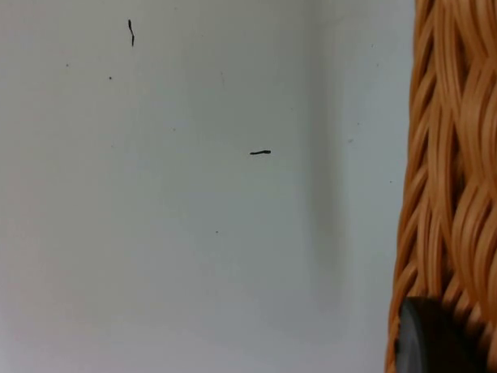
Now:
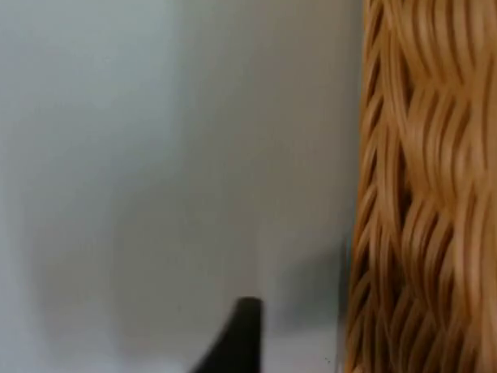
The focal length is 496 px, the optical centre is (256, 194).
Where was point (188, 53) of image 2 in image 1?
out of view
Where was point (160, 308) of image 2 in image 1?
out of view
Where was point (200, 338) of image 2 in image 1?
out of view
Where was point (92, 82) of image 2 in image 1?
out of view
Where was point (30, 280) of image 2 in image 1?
out of view
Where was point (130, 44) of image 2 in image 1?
out of view
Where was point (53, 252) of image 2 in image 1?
out of view
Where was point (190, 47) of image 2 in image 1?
out of view
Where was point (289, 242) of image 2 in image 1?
out of view
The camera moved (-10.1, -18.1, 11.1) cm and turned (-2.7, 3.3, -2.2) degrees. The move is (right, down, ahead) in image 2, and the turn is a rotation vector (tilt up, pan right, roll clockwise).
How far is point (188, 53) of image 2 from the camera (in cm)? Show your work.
In image 1: out of view, so can't triangulate
Estimated depth ≈ 10.9 cm
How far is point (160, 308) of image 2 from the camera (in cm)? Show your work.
In image 1: out of view, so can't triangulate
Estimated depth ≈ 11.7 cm
